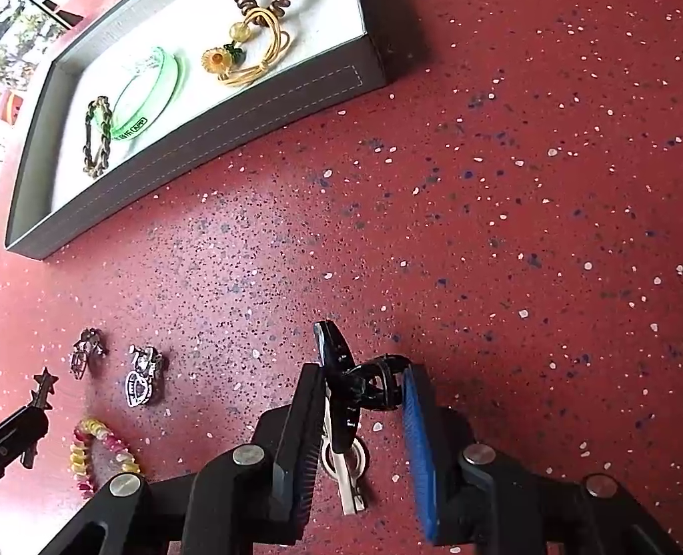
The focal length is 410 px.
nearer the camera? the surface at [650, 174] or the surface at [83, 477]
The surface at [650, 174]
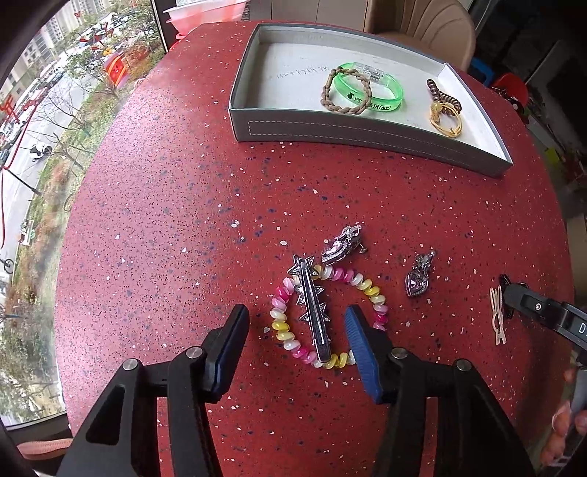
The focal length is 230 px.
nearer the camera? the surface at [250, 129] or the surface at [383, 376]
The surface at [383, 376]
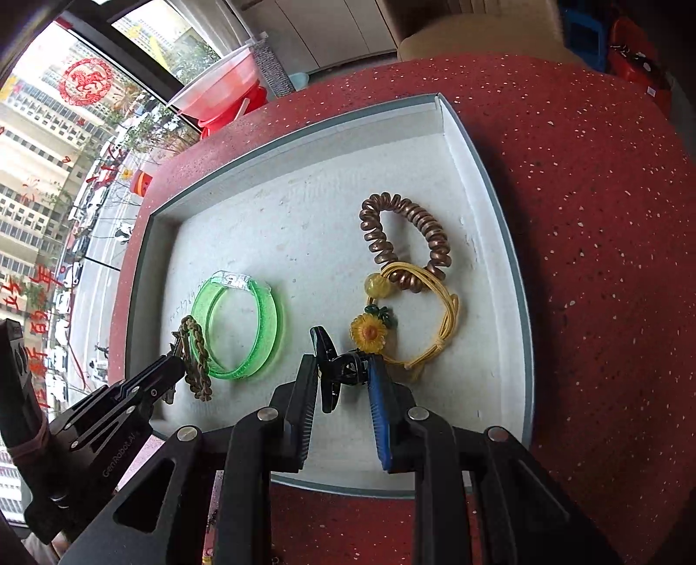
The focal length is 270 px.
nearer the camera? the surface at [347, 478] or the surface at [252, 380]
The surface at [347, 478]
